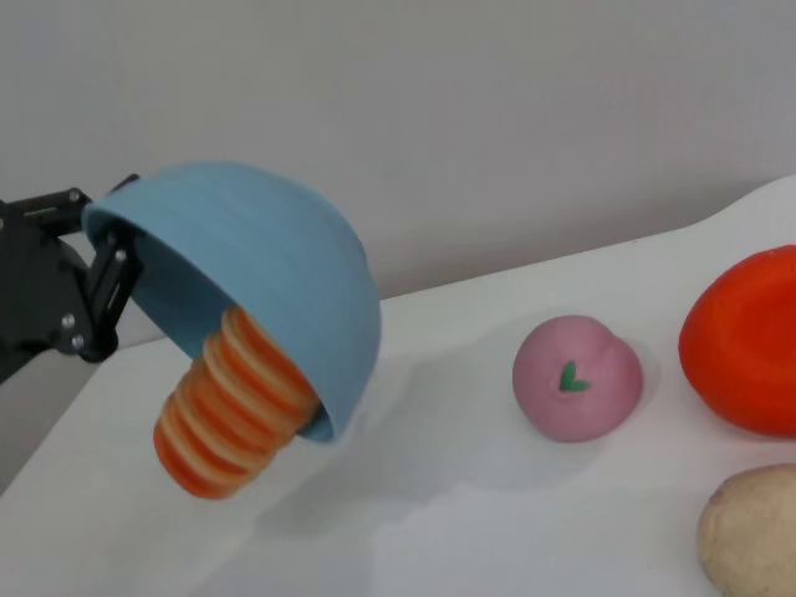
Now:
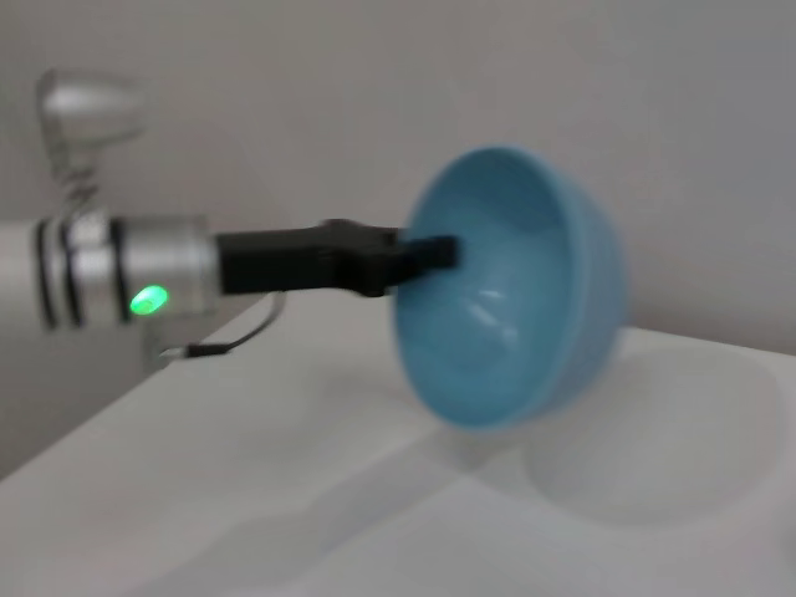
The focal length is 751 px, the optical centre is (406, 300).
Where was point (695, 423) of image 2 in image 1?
[444, 352]
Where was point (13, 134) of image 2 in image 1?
out of view
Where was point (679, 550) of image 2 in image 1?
[450, 453]
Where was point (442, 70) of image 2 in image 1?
[140, 135]
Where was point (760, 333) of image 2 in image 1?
[480, 264]
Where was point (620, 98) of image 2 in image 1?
[290, 112]
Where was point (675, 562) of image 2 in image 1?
[448, 463]
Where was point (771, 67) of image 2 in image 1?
[382, 52]
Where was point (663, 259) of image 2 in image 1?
[386, 232]
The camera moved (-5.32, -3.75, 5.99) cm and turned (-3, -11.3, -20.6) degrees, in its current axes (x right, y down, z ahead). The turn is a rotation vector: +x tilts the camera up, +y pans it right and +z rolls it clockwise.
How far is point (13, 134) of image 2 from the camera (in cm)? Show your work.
In image 1: out of view, so can't triangulate
Depth by eye ≈ 115.6 cm
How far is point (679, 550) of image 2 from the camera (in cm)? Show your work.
In image 1: (450, 453)
Lens distortion: small
With the camera's turn undone = (450, 453) rotated by (3, 11.3, 20.6) degrees = (547, 449)
Parallax in x = 547 − 679 = -132 px
Pixels from centre = 547 − 406 = 141 px
Depth = (focal length × move right − pixels from centre × move ahead) / parallax = (751 × (-5.32) − 141 × 5.99) / (-132) = (-3995.32 − 844.59) / (-132) = -4839.91 / (-132) = 36.7 cm
